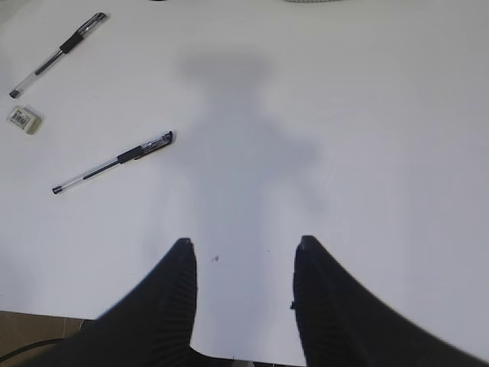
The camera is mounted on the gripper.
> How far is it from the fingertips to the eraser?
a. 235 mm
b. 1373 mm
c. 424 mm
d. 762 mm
c
